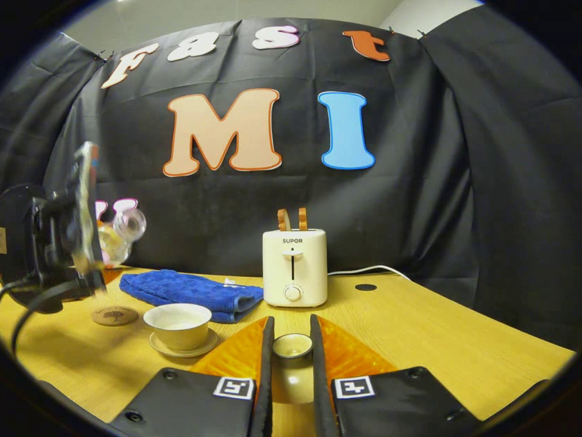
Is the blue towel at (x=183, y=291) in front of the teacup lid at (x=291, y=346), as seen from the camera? nope
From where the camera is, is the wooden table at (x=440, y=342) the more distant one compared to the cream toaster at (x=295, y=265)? nope
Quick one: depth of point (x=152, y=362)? approximately 19.4 centimetres
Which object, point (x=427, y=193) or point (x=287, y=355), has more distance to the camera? point (x=427, y=193)
